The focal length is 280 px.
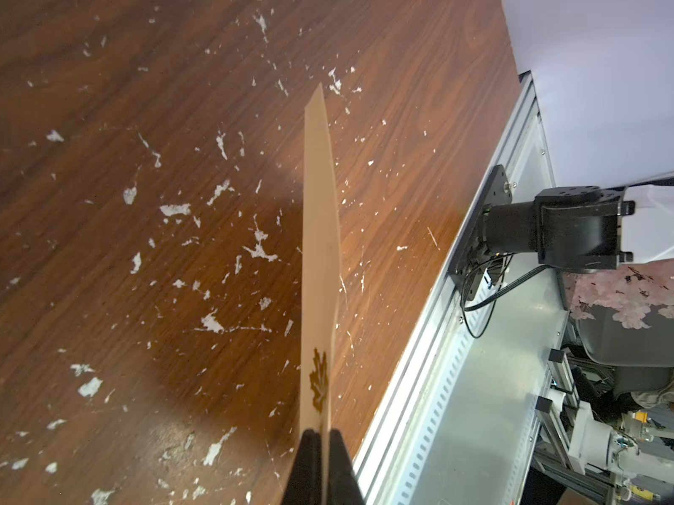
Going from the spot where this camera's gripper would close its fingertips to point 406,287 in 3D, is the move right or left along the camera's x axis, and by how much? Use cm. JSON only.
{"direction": "right", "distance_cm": 8.2}

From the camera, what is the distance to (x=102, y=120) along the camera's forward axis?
0.14 m

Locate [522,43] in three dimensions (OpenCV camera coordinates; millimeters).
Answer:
(293, -312, 487)

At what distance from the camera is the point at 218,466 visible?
7.12 inches

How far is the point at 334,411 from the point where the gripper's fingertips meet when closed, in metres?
0.18

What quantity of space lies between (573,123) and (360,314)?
559 mm

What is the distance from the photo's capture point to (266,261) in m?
0.20

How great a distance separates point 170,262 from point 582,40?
2.053 ft

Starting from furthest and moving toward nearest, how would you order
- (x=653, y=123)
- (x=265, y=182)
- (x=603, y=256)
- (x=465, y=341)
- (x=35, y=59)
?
(x=653, y=123), (x=465, y=341), (x=603, y=256), (x=265, y=182), (x=35, y=59)

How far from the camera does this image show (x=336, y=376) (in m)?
0.25

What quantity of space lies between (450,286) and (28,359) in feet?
1.29

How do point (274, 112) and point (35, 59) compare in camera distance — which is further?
point (274, 112)

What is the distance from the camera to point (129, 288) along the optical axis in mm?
146

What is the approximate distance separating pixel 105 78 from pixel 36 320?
4.60 inches

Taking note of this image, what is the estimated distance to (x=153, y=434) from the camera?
15.5 centimetres

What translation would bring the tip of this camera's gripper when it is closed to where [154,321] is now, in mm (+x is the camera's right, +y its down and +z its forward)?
(-99, -17, 62)

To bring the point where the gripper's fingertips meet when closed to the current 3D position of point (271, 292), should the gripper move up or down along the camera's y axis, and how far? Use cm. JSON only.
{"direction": "up", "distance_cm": 2.6}

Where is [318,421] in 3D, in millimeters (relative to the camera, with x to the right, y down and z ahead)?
(-5, 43, 75)

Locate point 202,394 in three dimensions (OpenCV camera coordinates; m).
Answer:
(-0.087, 0.086, 0.173)

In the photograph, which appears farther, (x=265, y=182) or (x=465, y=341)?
(x=465, y=341)

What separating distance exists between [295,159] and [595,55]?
53.3cm

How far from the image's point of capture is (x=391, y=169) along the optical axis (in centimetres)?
29.2

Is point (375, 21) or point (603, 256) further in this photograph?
point (603, 256)

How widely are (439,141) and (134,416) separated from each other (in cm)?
37.3

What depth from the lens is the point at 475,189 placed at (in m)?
0.42

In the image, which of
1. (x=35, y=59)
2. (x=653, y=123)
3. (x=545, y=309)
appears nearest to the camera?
(x=35, y=59)

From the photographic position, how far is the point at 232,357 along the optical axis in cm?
18.6
